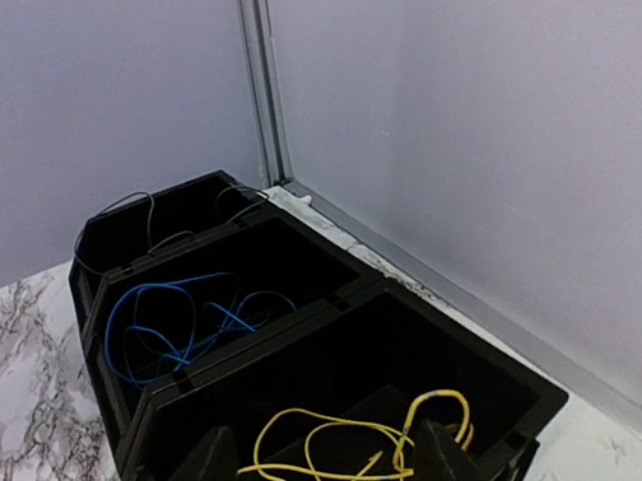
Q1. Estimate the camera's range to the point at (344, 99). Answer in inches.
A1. 16.9 inches

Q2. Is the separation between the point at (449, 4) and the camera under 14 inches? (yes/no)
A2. yes

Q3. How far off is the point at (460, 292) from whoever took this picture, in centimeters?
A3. 35.5 centimeters

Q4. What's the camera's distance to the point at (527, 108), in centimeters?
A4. 24.7 centimeters

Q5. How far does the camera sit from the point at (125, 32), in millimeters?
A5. 455 millimeters

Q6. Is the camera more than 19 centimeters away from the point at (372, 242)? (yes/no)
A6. yes

